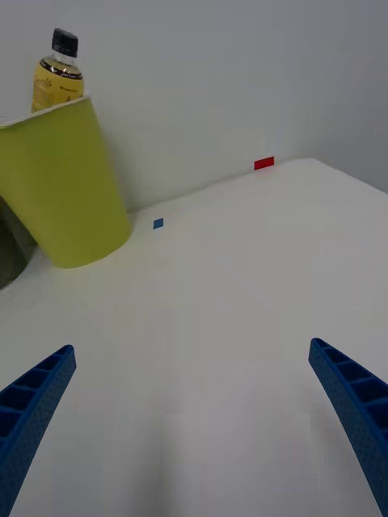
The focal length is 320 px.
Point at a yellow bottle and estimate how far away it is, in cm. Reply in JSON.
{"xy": [56, 75], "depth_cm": 41.3}
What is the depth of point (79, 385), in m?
0.304
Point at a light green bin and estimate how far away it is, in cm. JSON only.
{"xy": [68, 198], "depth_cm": 47.0}
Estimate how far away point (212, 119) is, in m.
0.605
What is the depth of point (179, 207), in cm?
62.3
